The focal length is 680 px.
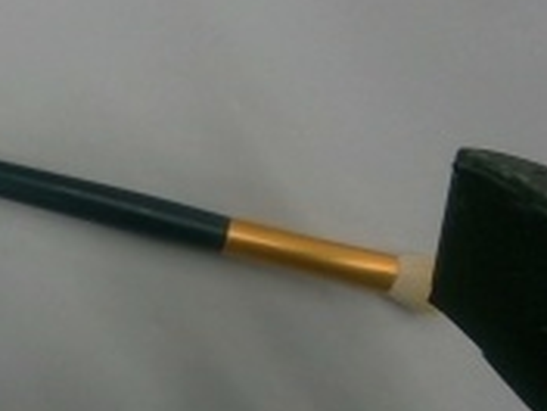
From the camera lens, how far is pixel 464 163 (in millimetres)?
98

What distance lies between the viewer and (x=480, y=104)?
15.5 centimetres

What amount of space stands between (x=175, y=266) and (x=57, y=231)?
0.082 feet

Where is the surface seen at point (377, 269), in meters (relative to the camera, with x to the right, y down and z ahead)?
(0.020, 0.013, 0.142)

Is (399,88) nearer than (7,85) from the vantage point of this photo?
No

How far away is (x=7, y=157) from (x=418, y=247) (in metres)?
0.09

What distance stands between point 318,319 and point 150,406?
3.8cm

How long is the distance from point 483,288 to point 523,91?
75 mm

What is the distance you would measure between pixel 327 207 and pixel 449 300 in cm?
4.6

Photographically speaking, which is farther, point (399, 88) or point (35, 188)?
point (399, 88)

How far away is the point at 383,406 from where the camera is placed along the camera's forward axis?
144mm

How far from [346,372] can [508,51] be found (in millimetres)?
77

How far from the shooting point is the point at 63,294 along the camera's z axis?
0.428 feet

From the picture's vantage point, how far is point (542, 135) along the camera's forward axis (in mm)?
158

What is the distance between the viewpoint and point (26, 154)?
5.14 inches

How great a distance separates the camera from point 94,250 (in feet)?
0.43

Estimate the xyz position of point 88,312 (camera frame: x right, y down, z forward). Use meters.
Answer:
(-0.037, 0.022, 0.131)

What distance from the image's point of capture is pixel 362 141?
148 mm

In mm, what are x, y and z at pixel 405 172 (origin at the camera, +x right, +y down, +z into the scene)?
(26, -7, 150)

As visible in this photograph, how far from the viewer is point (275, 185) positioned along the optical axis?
0.469 feet
